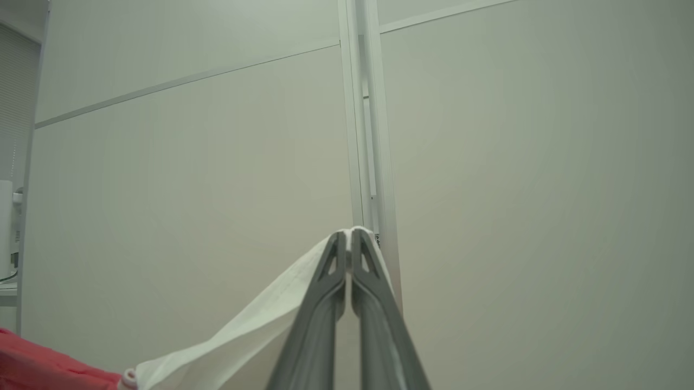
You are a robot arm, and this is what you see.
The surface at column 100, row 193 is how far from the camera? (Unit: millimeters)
669 mm
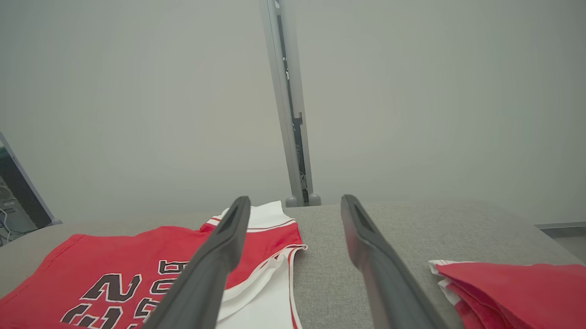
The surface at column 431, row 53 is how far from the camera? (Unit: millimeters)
535 mm
